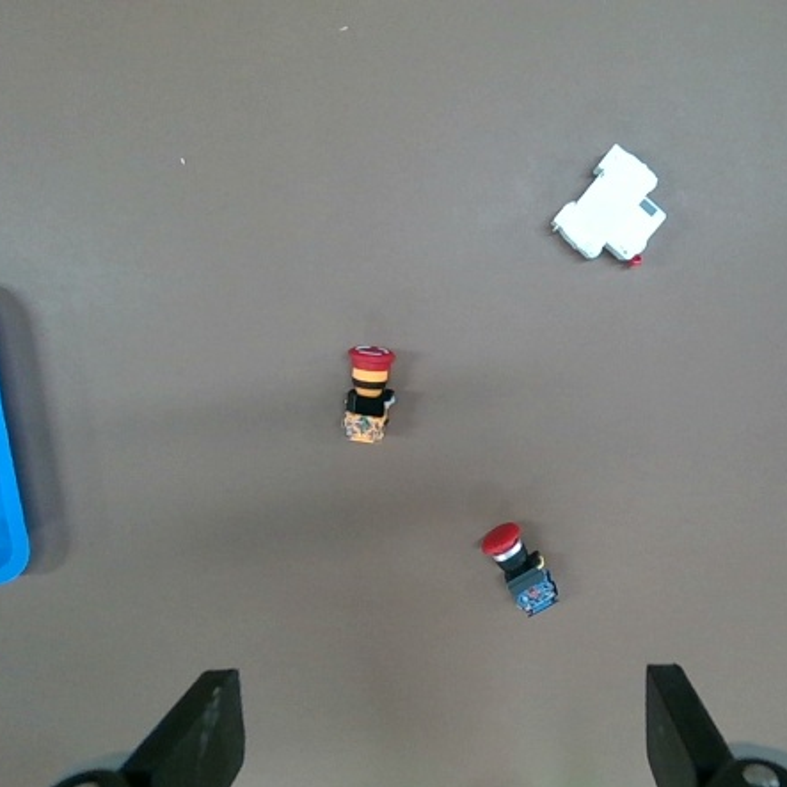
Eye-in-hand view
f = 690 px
Q: how much to move the arm left or right and up or down so it lines up with the white block
A rough figure will do. Spell it out.
A: Right one hundred six millimetres, up one hundred eighty-nine millimetres.
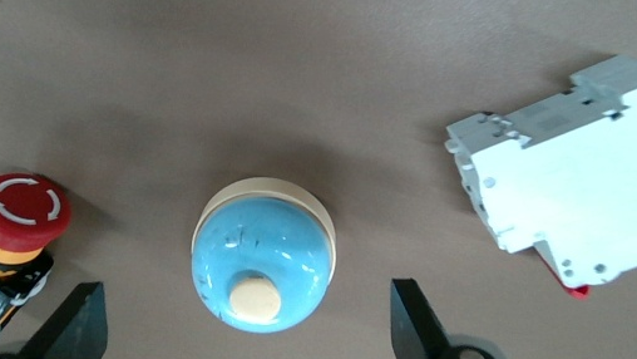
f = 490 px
Q: how much to move the arm left or right and up or down so it lines up with the red emergency button at (x=8, y=236)
A rough figure will do. Spell it out.
A: Left ninety-seven millimetres, up seven millimetres.
